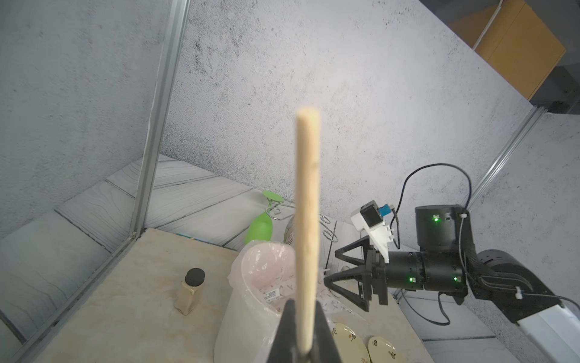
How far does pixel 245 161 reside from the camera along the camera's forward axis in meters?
0.680

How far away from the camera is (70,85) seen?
28.5 centimetres

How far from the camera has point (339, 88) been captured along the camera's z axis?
24.72 inches

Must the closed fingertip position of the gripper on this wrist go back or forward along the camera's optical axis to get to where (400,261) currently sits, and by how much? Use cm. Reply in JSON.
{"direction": "forward", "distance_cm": 21.9}

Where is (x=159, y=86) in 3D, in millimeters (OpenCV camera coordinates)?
(-336, -242, 493)

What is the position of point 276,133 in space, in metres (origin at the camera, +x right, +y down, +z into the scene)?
(-0.066, -0.179, 0.659)

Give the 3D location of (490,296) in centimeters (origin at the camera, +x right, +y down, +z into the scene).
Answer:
(24.5, 12.3, 25.6)

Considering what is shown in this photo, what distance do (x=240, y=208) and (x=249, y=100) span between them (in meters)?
0.345

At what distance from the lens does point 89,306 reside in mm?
435

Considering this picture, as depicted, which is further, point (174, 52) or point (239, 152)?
point (239, 152)

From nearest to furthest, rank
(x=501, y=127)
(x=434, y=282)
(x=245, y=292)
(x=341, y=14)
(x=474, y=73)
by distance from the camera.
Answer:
(x=434, y=282) → (x=245, y=292) → (x=341, y=14) → (x=474, y=73) → (x=501, y=127)

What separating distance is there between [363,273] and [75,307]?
1.981ft

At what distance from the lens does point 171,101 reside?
57.0 centimetres

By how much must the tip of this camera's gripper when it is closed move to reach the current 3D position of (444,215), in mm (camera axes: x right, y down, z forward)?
(207, -20, 190)

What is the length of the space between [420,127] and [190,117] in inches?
29.97

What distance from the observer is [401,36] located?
591 mm

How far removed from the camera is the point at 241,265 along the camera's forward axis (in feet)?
1.280

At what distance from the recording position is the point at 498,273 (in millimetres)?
254

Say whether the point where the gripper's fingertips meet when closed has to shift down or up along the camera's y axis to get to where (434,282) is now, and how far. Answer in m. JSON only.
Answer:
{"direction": "down", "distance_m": 0.071}

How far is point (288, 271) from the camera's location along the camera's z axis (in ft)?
1.532

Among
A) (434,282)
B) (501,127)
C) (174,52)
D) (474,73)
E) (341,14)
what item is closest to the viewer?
(434,282)

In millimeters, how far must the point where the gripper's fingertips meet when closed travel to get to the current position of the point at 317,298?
345

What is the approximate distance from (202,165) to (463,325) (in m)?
1.105

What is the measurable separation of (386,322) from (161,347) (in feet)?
2.572

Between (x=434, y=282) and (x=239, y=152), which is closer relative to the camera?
(x=434, y=282)

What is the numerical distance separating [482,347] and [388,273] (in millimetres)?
756

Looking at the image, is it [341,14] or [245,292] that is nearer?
[245,292]
